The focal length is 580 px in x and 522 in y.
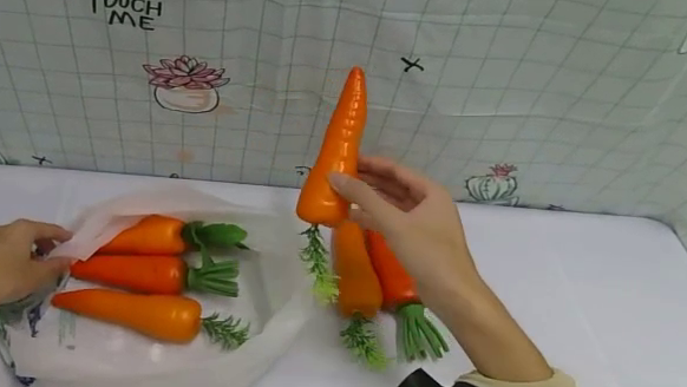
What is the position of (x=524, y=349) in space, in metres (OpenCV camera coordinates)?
(0.114, 0.111, 0.424)

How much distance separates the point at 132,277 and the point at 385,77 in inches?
12.58

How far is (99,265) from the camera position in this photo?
0.538m

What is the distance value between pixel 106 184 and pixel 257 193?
0.181 meters

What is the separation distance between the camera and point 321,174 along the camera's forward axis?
1.550 feet

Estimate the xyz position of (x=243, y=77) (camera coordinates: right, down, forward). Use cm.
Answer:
(-9.4, -12.3, 54.2)

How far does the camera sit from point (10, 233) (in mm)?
461

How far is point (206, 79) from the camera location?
0.536 meters

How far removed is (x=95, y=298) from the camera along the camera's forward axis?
523mm

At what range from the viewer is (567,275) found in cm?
72.0

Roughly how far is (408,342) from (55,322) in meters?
0.339

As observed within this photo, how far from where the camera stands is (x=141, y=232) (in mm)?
552

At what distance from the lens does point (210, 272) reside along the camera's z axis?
21.99 inches

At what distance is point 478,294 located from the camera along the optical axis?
1.404 feet

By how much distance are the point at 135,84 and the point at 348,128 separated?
0.219 m

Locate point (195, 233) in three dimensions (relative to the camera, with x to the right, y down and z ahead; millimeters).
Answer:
(-145, 45, 562)
